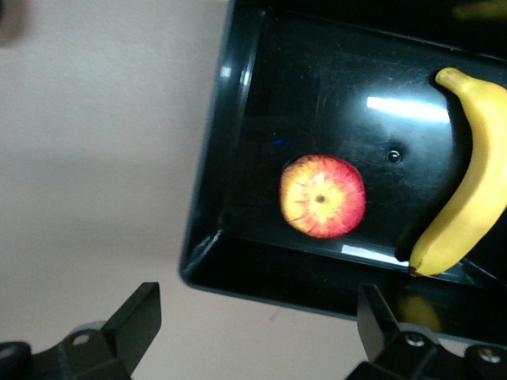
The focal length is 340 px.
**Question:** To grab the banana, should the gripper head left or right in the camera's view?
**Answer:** right

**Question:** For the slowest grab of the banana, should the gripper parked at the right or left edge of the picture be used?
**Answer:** left

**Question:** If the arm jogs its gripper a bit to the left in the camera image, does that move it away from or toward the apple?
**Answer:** away from

